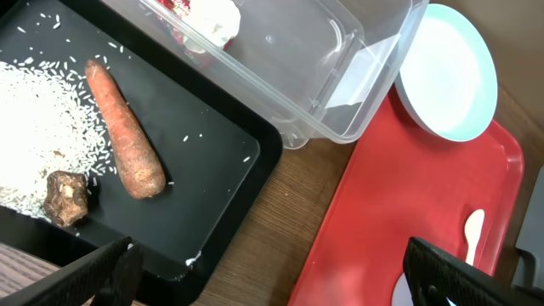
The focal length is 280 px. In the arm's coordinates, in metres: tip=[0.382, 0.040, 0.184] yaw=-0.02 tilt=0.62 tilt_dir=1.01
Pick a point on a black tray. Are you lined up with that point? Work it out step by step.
Black tray: pixel (221, 195)
Going straight down, the gripper lands at: (204, 198)
Error right in the image ≈ 0.017 m
Error up in the image ≈ 0.002 m
Image right, in the arm's axes = (cos(yaw), sin(yaw)) = (cos(-0.02), sin(-0.02)) = (1.000, -0.020)
Image up, in the arm's axes = (-sin(yaw), cos(yaw)) = (0.020, 1.000)
Move = error right × image right + error up × image up = 0.017 × (1.000, -0.020) + 0.002 × (0.020, 1.000) = (0.017, 0.002) m
Target = tip + move = (0.382, 0.040) + (0.017, 0.002) = (0.399, 0.042) m
Length of the move = √(0.017² + 0.002²) = 0.017 m
Lined up (within 0.02 m)? 0.017 < 0.02, so yes
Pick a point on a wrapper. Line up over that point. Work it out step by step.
Wrapper: pixel (204, 15)
Going straight down, the gripper lands at: (204, 198)
Error right in the image ≈ -0.011 m
Error up in the image ≈ 0.160 m
Image right, in the arm's axes = (cos(yaw), sin(yaw)) = (cos(-0.02), sin(-0.02)) = (1.000, -0.020)
Image up, in the arm's axes = (-sin(yaw), cos(yaw)) = (0.020, 1.000)
Move = error right × image right + error up × image up = -0.011 × (1.000, -0.020) + 0.160 × (0.020, 1.000) = (-0.008, 0.160) m
Target = tip + move = (0.382, 0.040) + (-0.008, 0.160) = (0.374, 0.200) m
Length of the move = √((-0.008)² + 0.160²) = 0.160 m
Lined up already (within 0.02 m)? 0.160 ≥ 0.02, so no
